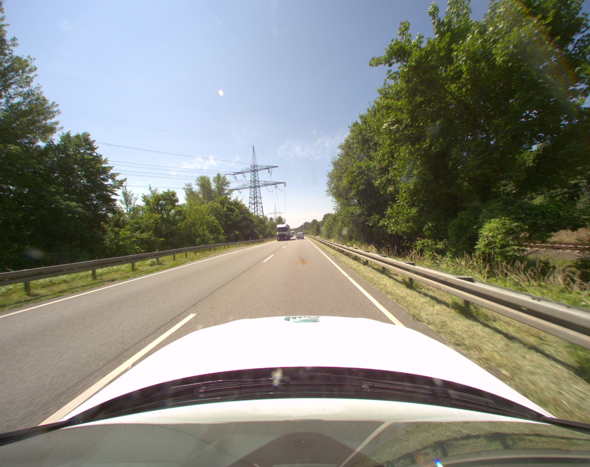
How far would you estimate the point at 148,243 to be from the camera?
2133cm

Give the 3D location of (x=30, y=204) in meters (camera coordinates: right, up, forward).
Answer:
(-15.68, 1.59, 12.87)

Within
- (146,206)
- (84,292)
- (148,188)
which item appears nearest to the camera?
(84,292)

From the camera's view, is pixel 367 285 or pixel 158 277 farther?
pixel 158 277

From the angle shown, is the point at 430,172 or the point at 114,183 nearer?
the point at 430,172

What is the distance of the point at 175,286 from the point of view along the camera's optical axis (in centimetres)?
665

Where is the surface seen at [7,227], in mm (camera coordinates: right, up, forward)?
(-14378, 212, 10896)

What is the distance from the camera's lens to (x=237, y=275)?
816 centimetres

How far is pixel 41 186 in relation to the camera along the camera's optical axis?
1346 cm

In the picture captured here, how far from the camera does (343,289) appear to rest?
6.01 metres

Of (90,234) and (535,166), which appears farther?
(90,234)

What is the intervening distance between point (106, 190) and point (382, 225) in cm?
2020

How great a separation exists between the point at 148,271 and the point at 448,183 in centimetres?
1347

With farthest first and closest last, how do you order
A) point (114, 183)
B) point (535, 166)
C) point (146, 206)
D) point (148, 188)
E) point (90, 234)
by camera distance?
point (148, 188), point (146, 206), point (114, 183), point (90, 234), point (535, 166)

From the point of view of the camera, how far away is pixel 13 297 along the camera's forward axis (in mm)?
5607

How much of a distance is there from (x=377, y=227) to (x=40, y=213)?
74.5 ft

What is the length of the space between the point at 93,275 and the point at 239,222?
3897 centimetres

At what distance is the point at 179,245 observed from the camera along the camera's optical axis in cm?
2520

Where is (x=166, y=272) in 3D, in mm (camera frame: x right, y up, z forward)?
(-5571, -1664, 9281)

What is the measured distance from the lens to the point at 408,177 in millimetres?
10451

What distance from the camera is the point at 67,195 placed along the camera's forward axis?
43.6 feet

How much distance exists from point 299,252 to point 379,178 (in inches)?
315

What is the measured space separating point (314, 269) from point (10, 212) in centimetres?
1506
